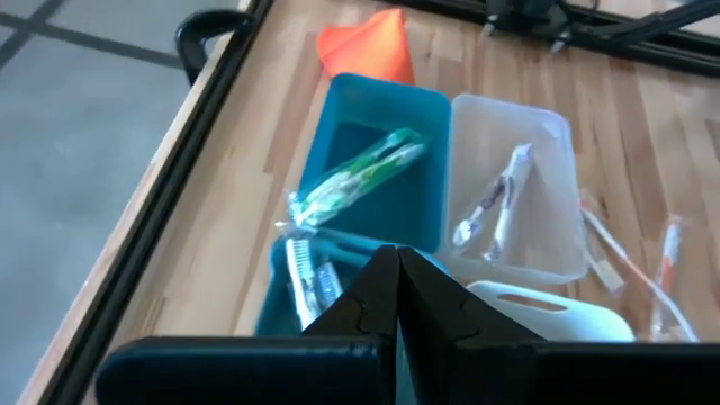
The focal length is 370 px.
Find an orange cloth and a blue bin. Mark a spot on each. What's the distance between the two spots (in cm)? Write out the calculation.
Orange cloth: at (363, 50), depth ~ 41.7 cm
Blue bin: at (374, 107), depth ~ 40.9 cm
Gap across the image ~ 6.9 cm
Depth gap = 41.7 - 40.9 = 0.8 cm
Total distance = sqrt(gap across the image**2 + depth gap**2) = sqrt(6.9**2 + 0.8**2) = 6.9 cm
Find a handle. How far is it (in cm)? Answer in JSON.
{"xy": [210, 23], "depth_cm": 42.7}
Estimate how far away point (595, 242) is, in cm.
39.3
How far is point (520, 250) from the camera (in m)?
0.380
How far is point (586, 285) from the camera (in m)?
0.372
